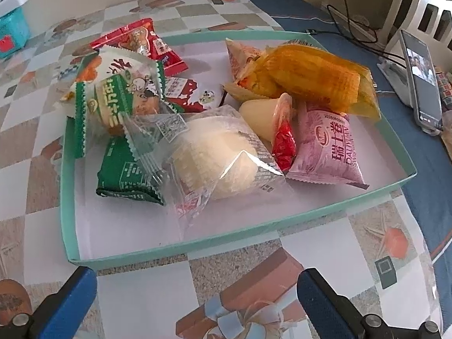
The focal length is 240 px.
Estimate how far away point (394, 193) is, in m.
0.179
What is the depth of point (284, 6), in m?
0.364
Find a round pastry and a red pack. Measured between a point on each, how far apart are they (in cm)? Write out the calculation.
Round pastry: at (211, 153), depth ≈ 12.8 cm
Red pack: at (139, 36), depth ≈ 19.7 cm
Gap across the image ≈ 15.0 cm
Depth gap = 19.7 - 12.8 = 6.9 cm
Straight-line distance = √(gap across the image² + depth gap²) = √(15.0² + 6.9²) = 16.5 cm
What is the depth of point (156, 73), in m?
0.175
